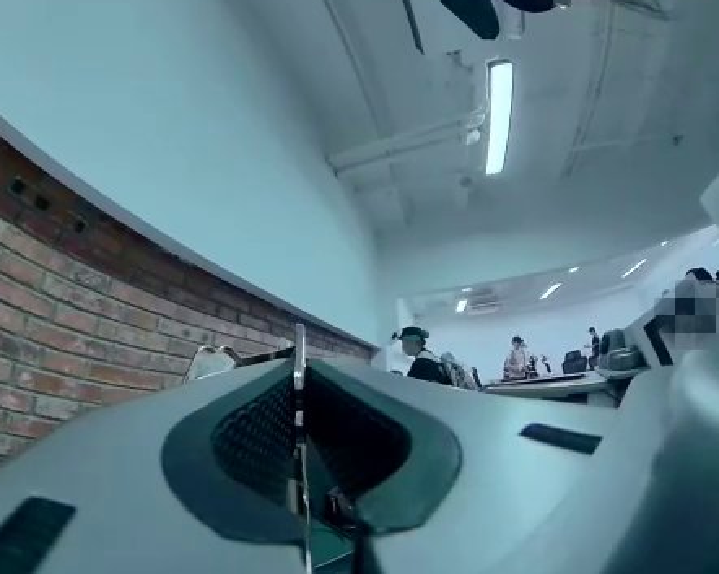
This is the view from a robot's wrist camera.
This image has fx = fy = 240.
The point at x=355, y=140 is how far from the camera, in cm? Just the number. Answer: 217.8
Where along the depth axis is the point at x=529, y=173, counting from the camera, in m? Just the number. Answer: 3.000
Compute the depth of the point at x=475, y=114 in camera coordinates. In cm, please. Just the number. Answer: 158.4
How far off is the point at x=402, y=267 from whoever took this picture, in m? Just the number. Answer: 3.545
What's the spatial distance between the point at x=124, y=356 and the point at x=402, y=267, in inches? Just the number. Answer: 131.1
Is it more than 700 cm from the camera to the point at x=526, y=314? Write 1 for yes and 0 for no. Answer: 0
